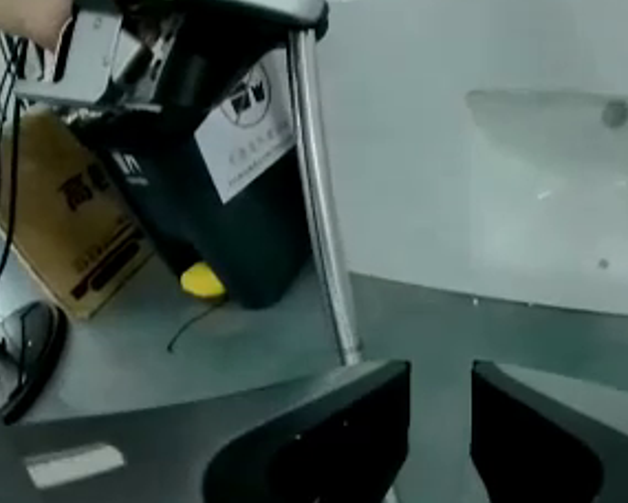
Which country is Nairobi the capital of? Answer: Kenya
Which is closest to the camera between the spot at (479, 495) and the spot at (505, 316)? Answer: spot at (479, 495)
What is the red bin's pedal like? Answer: The bin is dark, not red; its pedal is yellow.
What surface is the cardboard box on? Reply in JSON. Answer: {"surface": "grey floor"}
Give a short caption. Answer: Gripper view of a bin and cardboard box
